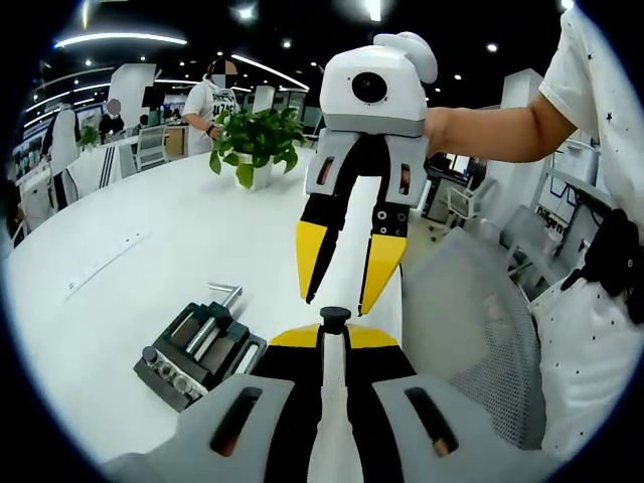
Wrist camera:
The surface at (468, 276) is at a depth of 0.281 m.
The surface at (511, 208) is farther from the camera than the surface at (397, 107) by 1.462 m.
The depth at the surface at (197, 247) is 0.391 m.
In this image, the surface at (494, 197) is behind the surface at (209, 102) by roughly 0.763 m.
From the lens, the surface at (207, 85) is about 1.037 m away.
The distance separating the surface at (207, 85) and the surface at (511, 208) is roughly 2.882 m.
As the crow flies, the surface at (468, 276) to the surface at (197, 247) is 0.514 m.
